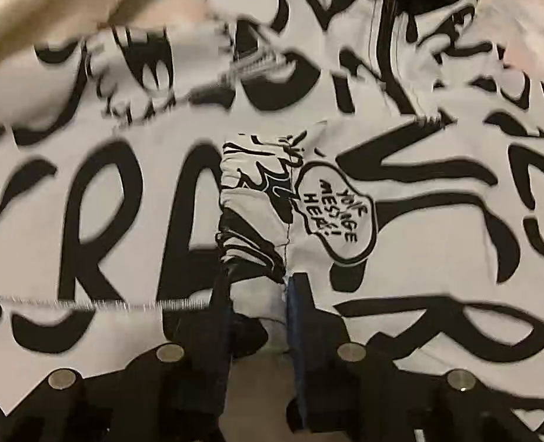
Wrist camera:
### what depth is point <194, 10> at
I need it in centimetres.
24.5 centimetres.

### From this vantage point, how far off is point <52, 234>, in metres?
0.146 metres.

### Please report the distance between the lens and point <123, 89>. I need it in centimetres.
17.4 centimetres.

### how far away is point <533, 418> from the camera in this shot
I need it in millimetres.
120 millimetres.

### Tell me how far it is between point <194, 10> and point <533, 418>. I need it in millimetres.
346 millimetres.

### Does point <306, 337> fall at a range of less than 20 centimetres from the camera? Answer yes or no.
Yes.

